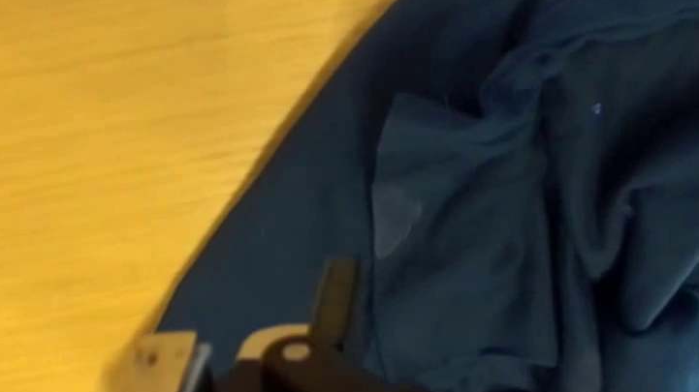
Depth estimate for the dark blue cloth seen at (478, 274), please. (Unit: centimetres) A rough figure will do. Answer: 27
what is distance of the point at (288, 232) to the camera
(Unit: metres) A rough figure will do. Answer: 0.27
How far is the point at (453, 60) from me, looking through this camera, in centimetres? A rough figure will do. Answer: 24
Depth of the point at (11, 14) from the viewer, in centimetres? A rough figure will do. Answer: 25
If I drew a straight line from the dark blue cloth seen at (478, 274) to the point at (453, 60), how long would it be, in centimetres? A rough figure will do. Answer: 8
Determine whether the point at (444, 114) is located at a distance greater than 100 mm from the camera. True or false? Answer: true
